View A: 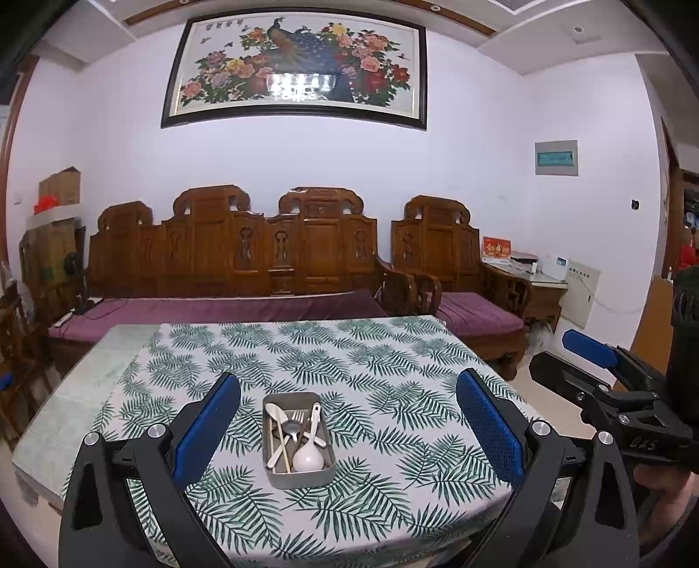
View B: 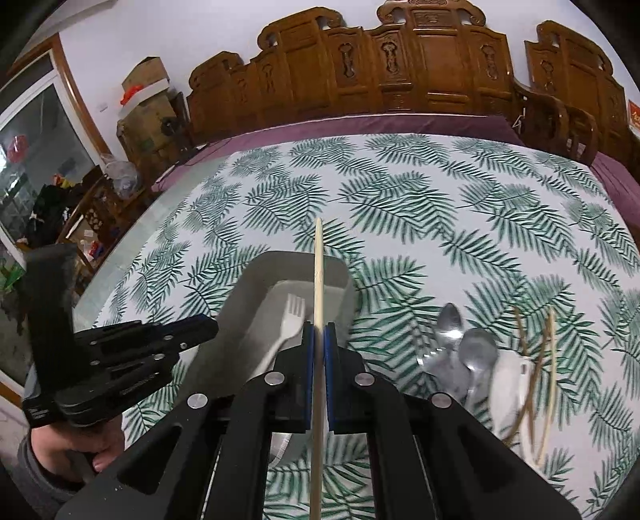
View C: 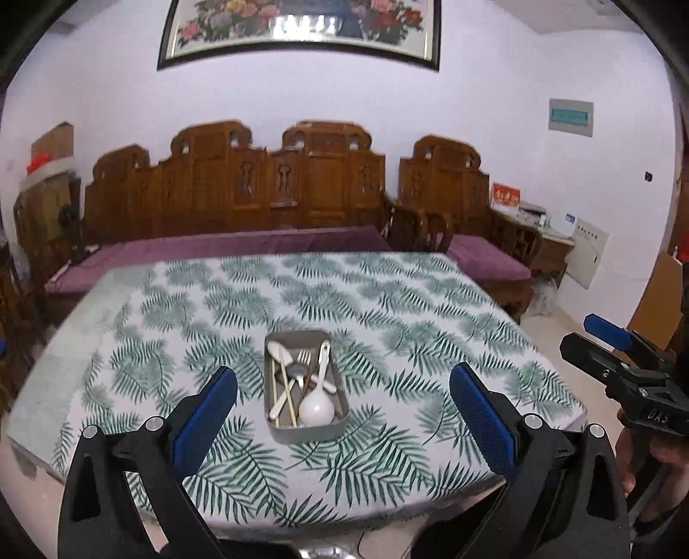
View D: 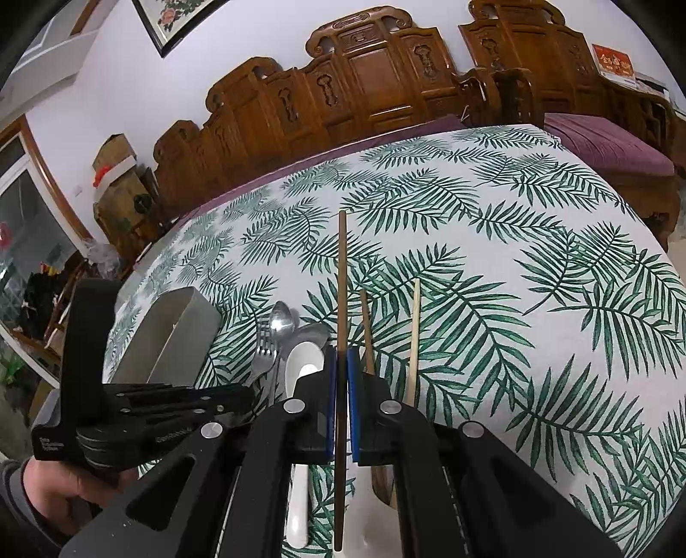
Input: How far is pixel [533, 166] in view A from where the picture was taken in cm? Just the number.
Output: 172.6
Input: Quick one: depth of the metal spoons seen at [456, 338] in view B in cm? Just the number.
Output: 20.7
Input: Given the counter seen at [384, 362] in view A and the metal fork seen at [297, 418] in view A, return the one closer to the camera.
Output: metal fork
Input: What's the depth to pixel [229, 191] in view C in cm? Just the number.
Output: 134.8
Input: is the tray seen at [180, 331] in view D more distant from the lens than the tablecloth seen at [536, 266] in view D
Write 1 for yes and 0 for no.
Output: 1
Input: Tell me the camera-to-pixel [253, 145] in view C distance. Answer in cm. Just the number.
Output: 131.9
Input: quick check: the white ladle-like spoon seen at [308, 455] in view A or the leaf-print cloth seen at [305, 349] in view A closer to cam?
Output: white ladle-like spoon
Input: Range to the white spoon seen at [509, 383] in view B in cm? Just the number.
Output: 15.2
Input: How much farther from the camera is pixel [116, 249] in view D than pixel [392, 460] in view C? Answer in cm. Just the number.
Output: 109.4
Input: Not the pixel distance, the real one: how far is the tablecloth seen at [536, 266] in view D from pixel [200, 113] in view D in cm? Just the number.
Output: 184.5
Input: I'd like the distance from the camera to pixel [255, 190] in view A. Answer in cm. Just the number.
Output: 149.6
